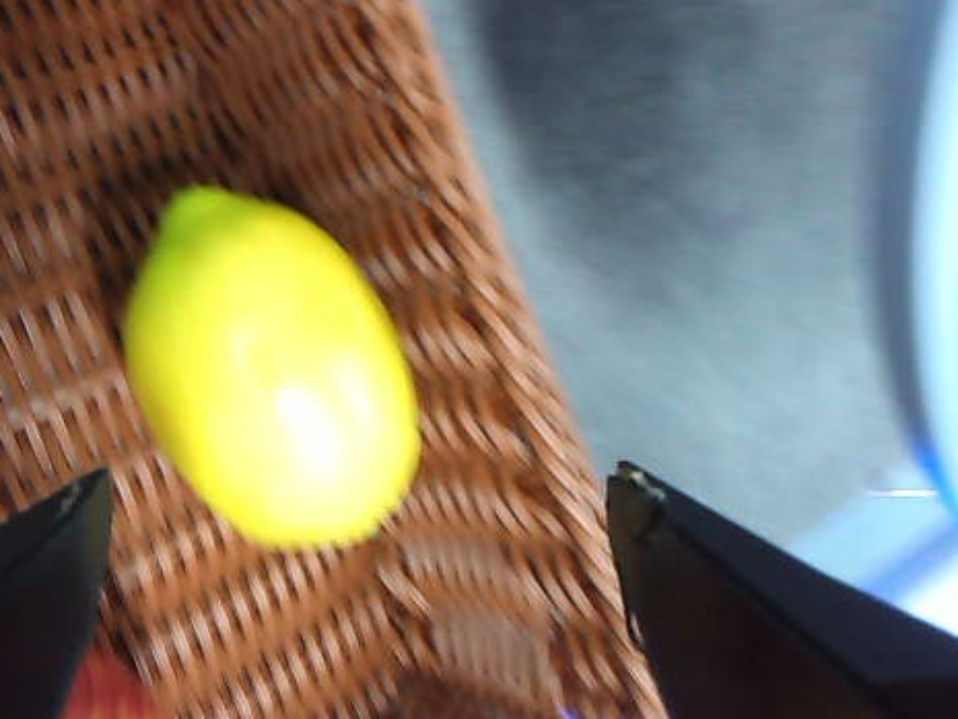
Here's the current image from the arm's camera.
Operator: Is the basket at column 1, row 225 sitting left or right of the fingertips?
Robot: To bring the tool in line with the basket at column 1, row 225, nudge it left.
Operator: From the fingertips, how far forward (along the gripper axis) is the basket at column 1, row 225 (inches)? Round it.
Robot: Looking down the gripper's axis, the fingertips are behind the basket at column 1, row 225 by 4in.
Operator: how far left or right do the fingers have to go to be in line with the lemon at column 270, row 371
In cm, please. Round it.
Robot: I need to move sideways to line up with the lemon at column 270, row 371, and the move is 2cm to the left.
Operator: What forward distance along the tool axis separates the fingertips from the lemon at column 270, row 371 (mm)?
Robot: The axial distance from the jaws to the lemon at column 270, row 371 is 49mm.
